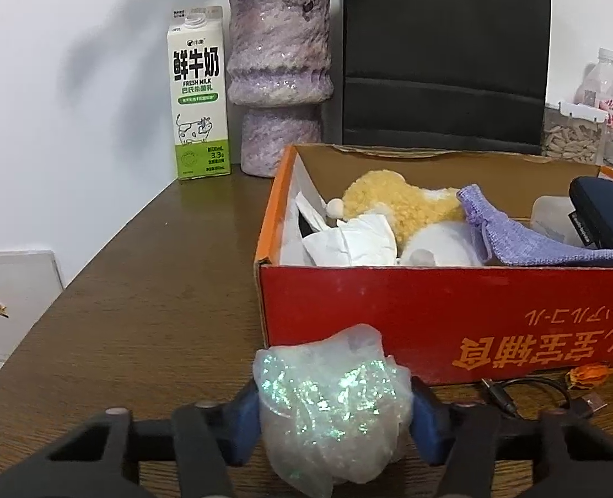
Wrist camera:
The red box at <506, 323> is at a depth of 6.7 inches.
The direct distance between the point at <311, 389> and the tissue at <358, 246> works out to 5.1 inches.
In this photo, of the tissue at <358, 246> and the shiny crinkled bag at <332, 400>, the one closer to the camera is the shiny crinkled bag.
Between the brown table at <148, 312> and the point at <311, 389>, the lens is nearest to the point at <311, 389>.
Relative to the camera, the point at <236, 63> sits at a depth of 18.5 inches.
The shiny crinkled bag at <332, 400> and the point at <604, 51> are 26.4 inches apart.
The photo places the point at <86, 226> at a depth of 28.2 inches.
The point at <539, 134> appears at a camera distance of 18.3 inches.
